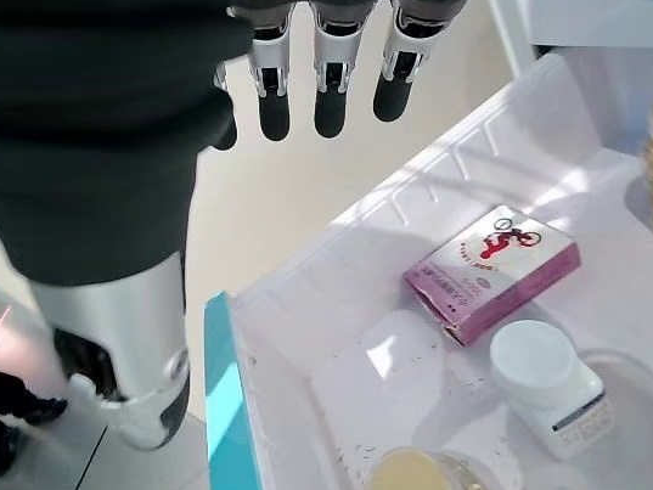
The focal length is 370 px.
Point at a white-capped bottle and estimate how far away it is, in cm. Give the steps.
Pixel: (546, 376)
Edges: (503, 327), (594, 440)
Size in the image = √((594 − 503)² + (440 − 327)²) = 145 px
True size ≈ 7.3 cm
Distance = focal length × true size ÷ size in the image = 370 × 7.3 ÷ 145 = 18.6 cm
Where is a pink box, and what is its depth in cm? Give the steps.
Pixel: (493, 271)
Edges: (433, 310), (550, 227)
Size in the image = √((550 − 433)² + (310 − 227)²) = 143 px
True size ≈ 10.8 cm
Distance = focal length × true size ÷ size in the image = 370 × 10.8 ÷ 143 = 27.9 cm
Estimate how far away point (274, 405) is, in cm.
22.2
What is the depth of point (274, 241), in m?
0.614
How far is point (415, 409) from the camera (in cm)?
25.9
